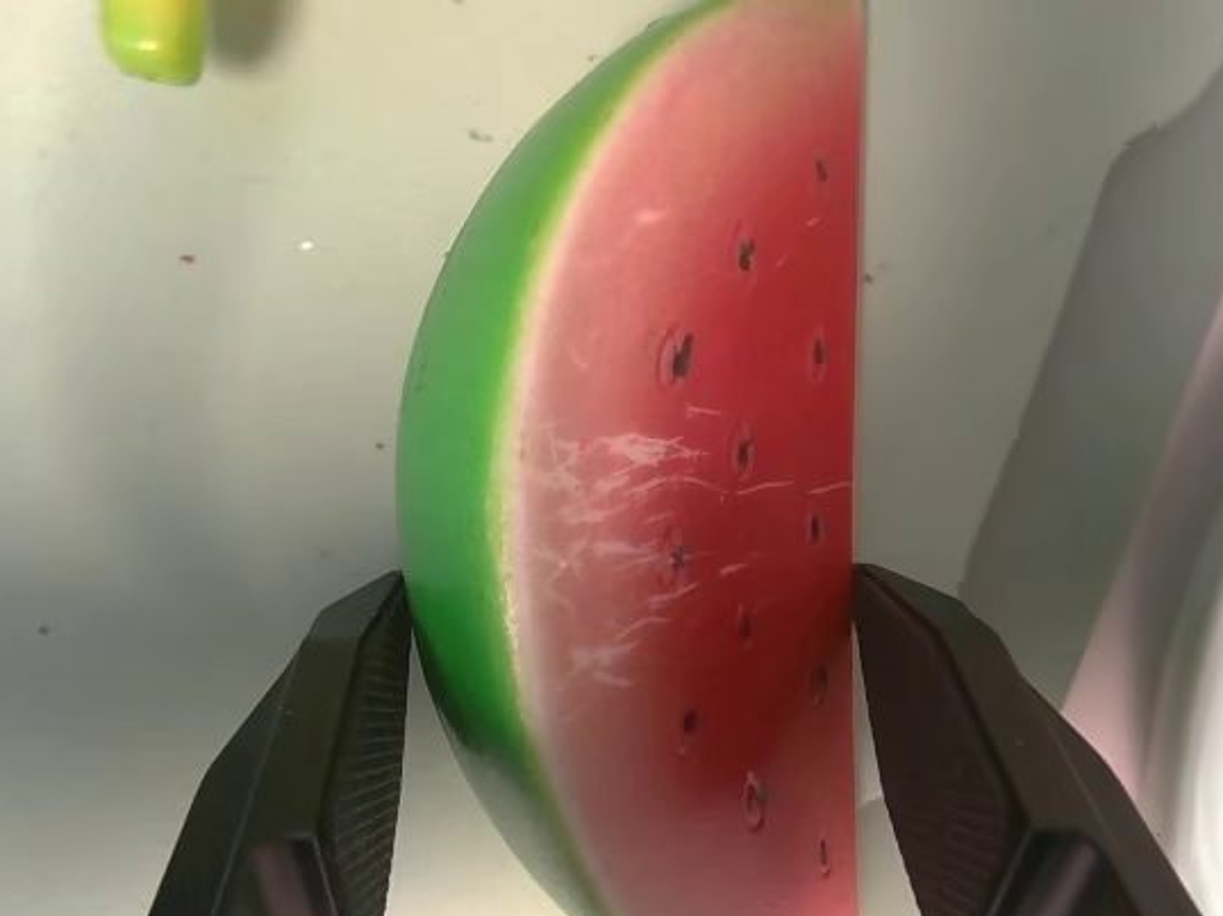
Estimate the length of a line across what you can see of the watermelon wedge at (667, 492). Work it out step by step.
True size ~ 6.0 cm
Edge pixels: (398, 491), (851, 494)
Apparent size = sqrt((851 - 398)**2 + (494 - 491)**2) = 453 px
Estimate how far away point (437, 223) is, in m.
0.13
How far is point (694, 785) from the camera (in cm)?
11.2
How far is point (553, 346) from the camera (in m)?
0.09
